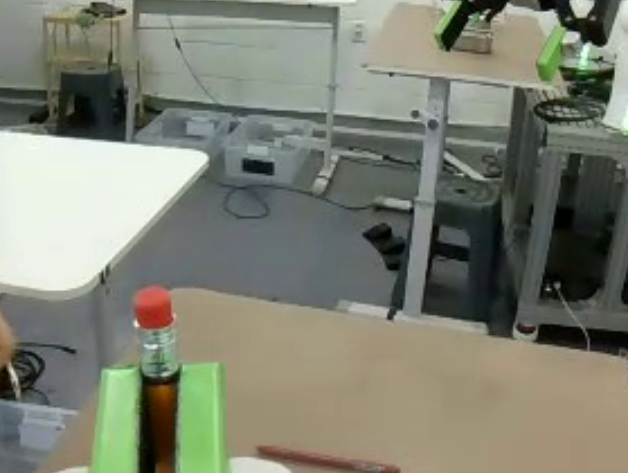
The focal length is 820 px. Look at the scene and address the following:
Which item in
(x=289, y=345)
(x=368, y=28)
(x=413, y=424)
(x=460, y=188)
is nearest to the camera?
(x=413, y=424)

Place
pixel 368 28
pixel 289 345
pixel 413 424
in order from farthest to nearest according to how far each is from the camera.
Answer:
pixel 368 28 → pixel 289 345 → pixel 413 424

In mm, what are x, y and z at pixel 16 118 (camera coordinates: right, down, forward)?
(-1652, -664, 4322)

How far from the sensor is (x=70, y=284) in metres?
1.04

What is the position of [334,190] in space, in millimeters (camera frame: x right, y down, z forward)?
(97, -211, 3774)

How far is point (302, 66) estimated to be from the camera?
4319mm

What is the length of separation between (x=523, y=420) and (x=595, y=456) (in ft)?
0.30

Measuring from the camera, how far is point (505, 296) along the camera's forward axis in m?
2.81

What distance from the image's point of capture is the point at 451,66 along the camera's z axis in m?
2.36

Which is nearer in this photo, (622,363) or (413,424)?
(413,424)

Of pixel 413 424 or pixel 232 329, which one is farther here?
pixel 232 329

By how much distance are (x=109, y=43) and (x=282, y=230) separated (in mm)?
1375

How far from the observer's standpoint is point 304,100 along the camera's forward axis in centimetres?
439.8

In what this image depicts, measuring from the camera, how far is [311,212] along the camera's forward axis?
11.586 feet

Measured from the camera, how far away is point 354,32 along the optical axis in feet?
13.73

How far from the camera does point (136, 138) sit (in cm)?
386.6

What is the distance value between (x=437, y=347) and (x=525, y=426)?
0.552ft

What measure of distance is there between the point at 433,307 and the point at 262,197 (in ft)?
3.74

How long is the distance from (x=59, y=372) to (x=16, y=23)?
285.0 cm

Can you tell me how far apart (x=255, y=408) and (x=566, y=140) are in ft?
5.68

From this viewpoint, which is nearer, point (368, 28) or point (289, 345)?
point (289, 345)

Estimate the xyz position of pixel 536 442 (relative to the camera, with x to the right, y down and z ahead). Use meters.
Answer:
(0.240, 0.215, 0.829)

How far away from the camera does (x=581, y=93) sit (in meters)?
2.69
